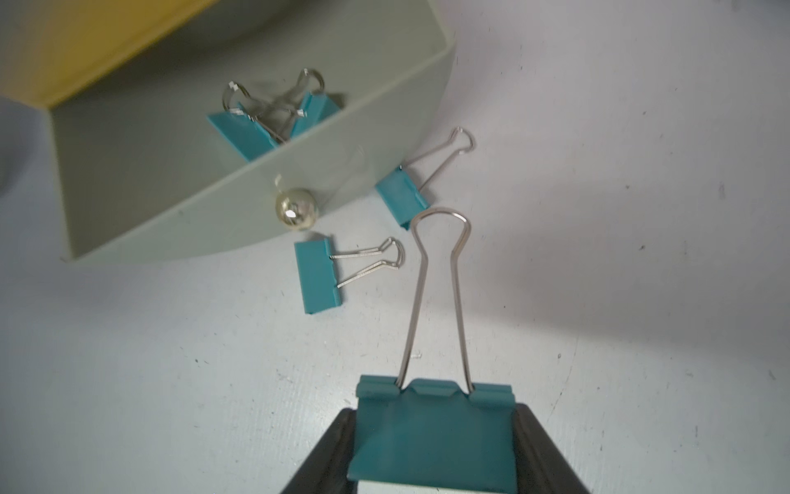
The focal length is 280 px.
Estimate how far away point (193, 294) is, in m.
0.230
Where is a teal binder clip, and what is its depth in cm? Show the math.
Location: (401, 196)
Edges: (389, 210), (464, 129)
Span in pixels = √((464 − 389)² + (210 − 129)²) = 110 px
True span ≈ 7.7 cm
Depth = focal length × true span ÷ span in pixels = 280 × 7.7 ÷ 110 = 19.6 cm
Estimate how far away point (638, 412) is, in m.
0.161
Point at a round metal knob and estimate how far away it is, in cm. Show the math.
Location: (294, 203)
Edges: (277, 214), (316, 204)
Span in pixels = √((316 − 277)² + (214 − 204)²) = 40 px
True span ≈ 2.1 cm
Depth = focal length × true span ÷ span in pixels = 280 × 2.1 ÷ 40 = 14.7 cm
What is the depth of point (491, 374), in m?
0.178
